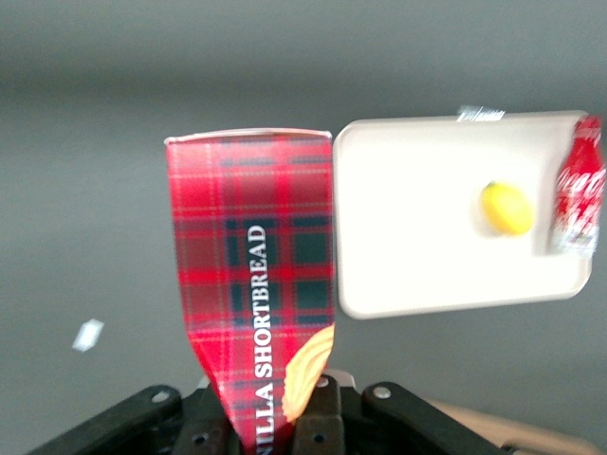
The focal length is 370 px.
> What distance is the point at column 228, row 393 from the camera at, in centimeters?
9.0cm
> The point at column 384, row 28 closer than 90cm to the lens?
yes
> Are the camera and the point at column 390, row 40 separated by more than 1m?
no
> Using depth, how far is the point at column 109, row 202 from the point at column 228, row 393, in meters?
0.450m
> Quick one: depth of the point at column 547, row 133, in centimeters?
52.2cm
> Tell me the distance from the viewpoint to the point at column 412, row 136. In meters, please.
0.502m
